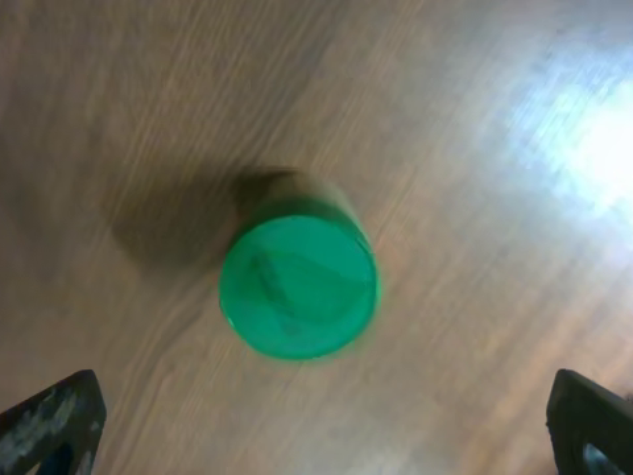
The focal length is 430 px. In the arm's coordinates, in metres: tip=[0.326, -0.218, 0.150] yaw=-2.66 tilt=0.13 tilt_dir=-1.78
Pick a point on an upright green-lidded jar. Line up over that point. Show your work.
Upright green-lidded jar: at (297, 289)
Where the gripper would land: (313, 261)
Offset right in the picture ≈ -0.006 m
Offset up in the picture ≈ -0.012 m
Picture right, in the arm's axes = (cos(yaw), sin(yaw)) = (cos(-2.66), sin(-2.66)) = (-0.886, -0.463)
Picture up, in the arm's axes = (-sin(yaw), cos(yaw)) = (0.463, -0.886)
Move = offset right · picture right + offset up · picture up = -0.006 · (-0.886, -0.463) + (-0.012) · (0.463, -0.886) = (0.000, 0.013) m
New position = tip + move = (0.326, -0.218) + (0.000, 0.013) = (0.326, -0.205) m
Distance to move = √(0.000² + 0.013²) = 0.013 m
Already lined up (within 0.02 m)? 0.013 < 0.02, so yes
